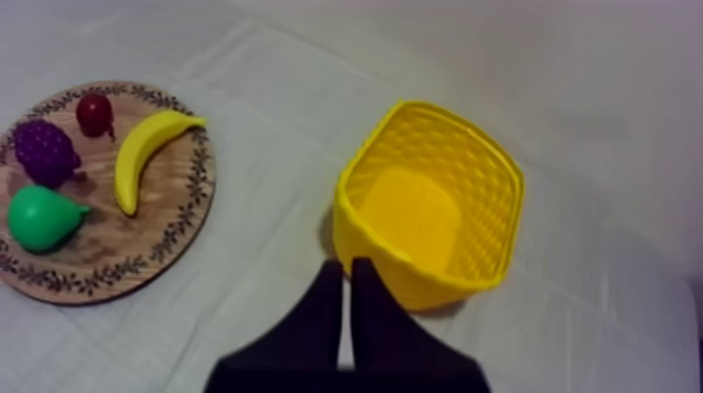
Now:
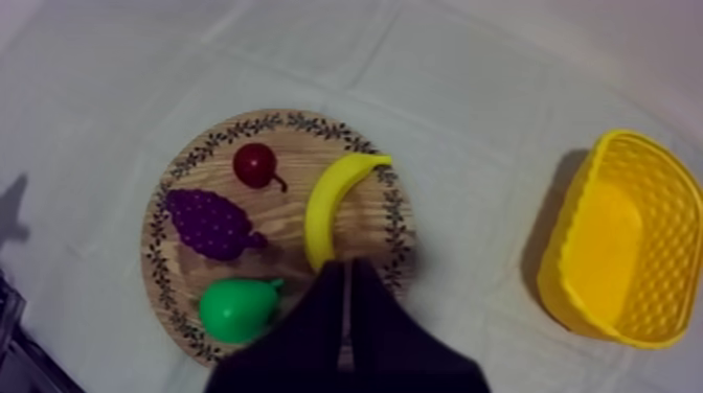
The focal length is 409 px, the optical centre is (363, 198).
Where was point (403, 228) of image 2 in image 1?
[204, 178]
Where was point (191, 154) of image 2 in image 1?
[48, 104]
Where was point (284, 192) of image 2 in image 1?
[112, 142]
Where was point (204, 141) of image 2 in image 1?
[61, 97]
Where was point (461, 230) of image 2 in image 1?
[261, 192]
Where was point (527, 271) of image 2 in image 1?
[326, 237]
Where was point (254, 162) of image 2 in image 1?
[93, 106]
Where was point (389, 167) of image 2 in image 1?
[203, 131]
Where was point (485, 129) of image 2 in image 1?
[300, 119]
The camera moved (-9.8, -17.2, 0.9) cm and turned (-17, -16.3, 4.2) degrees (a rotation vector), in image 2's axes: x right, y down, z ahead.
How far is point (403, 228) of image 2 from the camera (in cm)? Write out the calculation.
In image 1: (204, 178)
Lens distortion: too large to triangulate
Estimated depth ≈ 41.9 cm
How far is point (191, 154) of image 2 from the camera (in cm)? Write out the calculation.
In image 1: (48, 104)
Lens distortion: too large to triangulate
Estimated depth ≈ 44.3 cm
